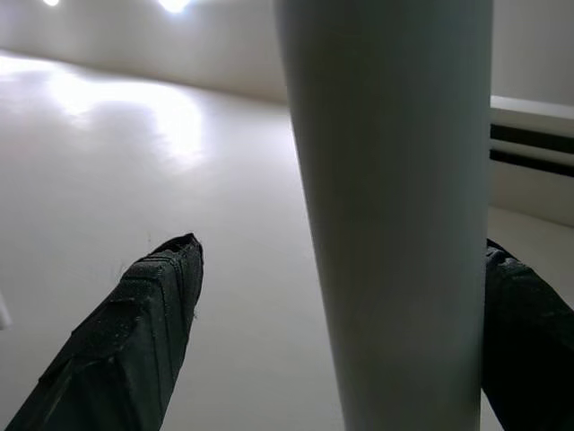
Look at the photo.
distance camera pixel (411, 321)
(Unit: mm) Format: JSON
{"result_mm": 68}
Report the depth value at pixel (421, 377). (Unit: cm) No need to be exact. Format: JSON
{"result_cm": 7}
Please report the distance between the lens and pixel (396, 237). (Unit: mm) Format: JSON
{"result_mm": 64}
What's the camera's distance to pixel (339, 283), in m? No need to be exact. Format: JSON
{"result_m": 0.07}
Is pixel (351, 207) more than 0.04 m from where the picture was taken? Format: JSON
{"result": true}
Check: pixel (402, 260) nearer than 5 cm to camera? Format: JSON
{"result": false}
